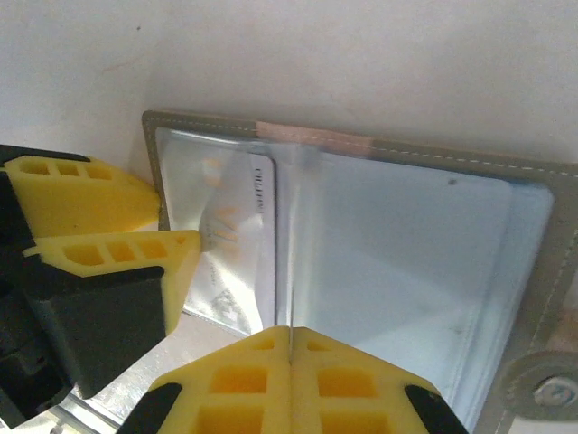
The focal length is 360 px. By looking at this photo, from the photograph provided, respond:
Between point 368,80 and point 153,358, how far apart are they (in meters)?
0.204

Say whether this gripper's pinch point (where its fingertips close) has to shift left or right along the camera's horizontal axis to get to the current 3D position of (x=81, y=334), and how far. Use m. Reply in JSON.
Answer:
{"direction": "left", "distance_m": 0.064}

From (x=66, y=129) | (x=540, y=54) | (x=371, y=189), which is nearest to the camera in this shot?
(x=540, y=54)

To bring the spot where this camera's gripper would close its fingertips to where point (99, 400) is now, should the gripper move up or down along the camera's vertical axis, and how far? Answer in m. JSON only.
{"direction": "down", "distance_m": 0.110}

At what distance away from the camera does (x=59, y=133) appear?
0.187m

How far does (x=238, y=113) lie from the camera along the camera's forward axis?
0.453 feet

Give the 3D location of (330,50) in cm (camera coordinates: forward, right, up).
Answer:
(11.6, 1.4, 5.5)

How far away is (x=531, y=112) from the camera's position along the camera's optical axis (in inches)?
3.89

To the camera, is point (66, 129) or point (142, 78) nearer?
point (142, 78)

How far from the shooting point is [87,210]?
15.1cm

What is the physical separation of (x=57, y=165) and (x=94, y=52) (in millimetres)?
55

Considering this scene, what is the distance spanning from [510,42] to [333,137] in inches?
2.24

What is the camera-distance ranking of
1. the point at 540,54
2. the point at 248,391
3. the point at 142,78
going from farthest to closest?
the point at 142,78
the point at 540,54
the point at 248,391

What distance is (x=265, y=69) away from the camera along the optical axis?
127 mm

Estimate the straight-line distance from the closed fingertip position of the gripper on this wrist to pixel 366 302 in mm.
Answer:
53

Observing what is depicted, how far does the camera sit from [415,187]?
0.118m

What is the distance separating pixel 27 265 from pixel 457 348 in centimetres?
14.5

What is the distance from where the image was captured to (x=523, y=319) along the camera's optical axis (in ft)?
0.391

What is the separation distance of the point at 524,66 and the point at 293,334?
9.4 centimetres

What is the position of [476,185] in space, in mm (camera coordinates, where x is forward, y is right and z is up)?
(111, 60, 10)

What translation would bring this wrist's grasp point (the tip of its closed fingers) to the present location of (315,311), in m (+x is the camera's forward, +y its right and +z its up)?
(0.057, 0.011, -0.006)

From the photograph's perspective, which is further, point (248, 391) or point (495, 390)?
point (495, 390)

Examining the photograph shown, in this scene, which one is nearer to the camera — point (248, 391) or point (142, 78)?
point (248, 391)

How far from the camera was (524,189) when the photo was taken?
0.106m

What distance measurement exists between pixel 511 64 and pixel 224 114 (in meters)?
0.097

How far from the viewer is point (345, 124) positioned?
12.2cm

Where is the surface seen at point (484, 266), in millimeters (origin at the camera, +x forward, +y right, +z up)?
(117, 66, -16)
